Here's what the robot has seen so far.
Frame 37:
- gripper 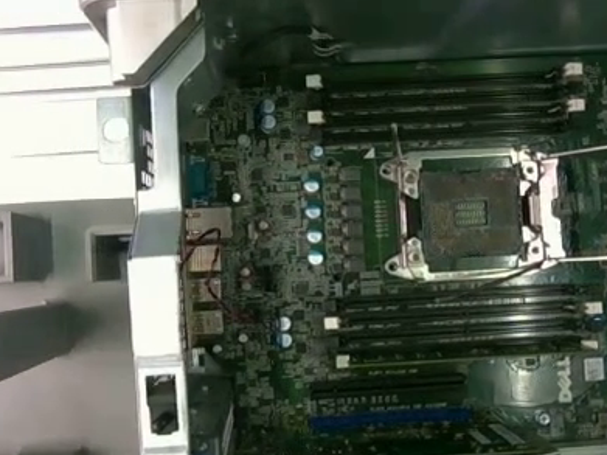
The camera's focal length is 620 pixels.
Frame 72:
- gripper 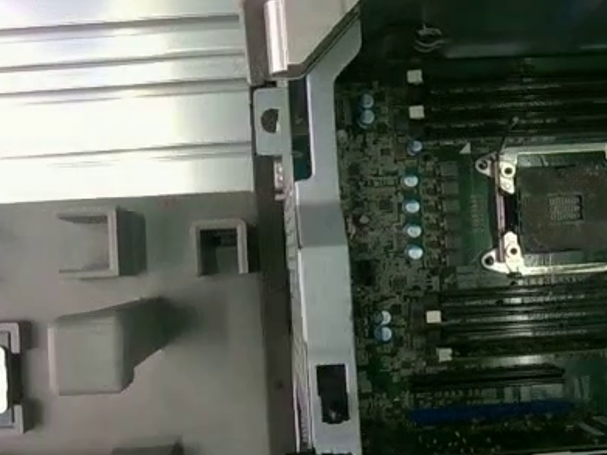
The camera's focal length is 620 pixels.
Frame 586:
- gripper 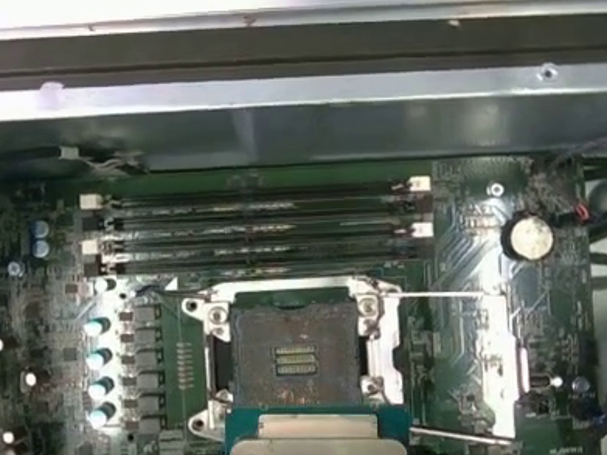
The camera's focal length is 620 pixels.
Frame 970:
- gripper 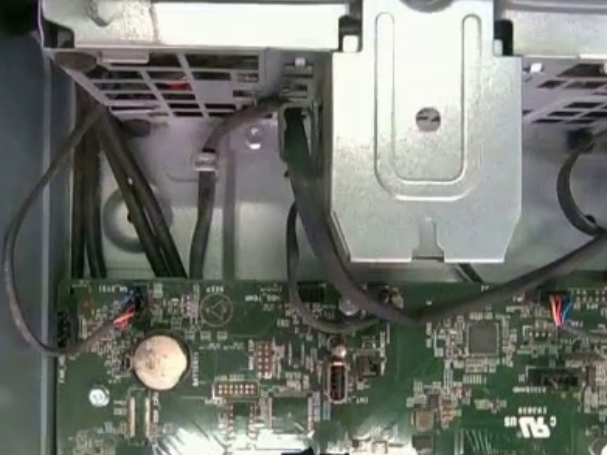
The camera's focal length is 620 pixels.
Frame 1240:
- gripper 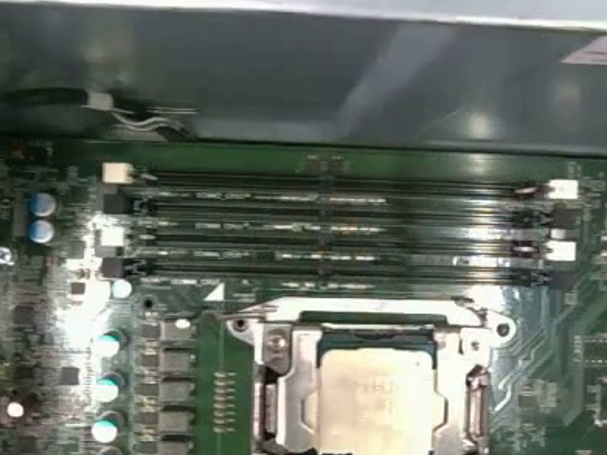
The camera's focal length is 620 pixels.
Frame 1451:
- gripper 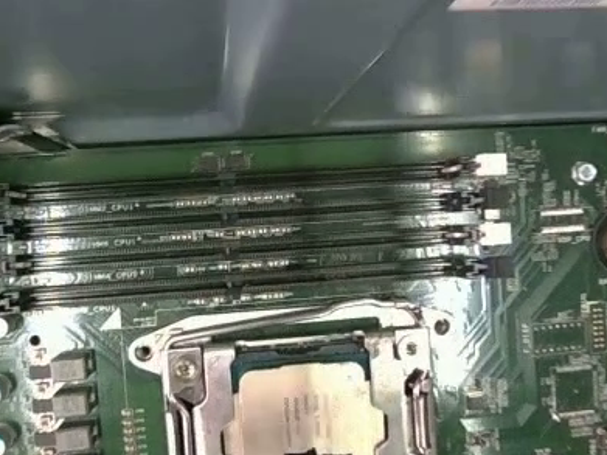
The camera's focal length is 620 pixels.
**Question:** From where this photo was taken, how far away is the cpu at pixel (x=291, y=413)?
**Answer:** 18.6 cm

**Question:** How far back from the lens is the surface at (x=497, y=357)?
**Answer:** 20.4 cm

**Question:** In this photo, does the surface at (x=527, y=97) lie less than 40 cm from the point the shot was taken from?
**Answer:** yes

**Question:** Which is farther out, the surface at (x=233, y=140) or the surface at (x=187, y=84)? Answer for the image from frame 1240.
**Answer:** the surface at (x=233, y=140)

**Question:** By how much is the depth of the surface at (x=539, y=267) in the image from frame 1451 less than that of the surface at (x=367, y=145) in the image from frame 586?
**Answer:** 6.1 cm

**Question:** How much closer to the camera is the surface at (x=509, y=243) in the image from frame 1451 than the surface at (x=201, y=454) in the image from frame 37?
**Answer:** 5.1 cm

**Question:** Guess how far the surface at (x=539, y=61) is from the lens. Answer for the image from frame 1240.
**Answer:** 12.0 cm

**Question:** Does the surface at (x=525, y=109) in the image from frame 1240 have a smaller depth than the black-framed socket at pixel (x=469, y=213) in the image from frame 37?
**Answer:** yes

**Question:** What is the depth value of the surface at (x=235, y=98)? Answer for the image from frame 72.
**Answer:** 37.7 cm

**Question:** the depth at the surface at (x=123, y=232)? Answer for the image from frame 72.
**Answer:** 33.5 cm

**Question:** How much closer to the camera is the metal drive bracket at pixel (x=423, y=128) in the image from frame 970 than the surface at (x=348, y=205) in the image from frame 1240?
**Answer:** 6.1 cm

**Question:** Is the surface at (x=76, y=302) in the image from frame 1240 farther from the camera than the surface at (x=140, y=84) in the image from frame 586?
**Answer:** yes

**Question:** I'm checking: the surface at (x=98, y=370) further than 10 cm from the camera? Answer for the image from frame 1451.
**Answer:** yes

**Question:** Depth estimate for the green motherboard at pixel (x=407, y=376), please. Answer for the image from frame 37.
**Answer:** 35.4 cm

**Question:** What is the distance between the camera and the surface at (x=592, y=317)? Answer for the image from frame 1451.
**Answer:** 20.9 cm

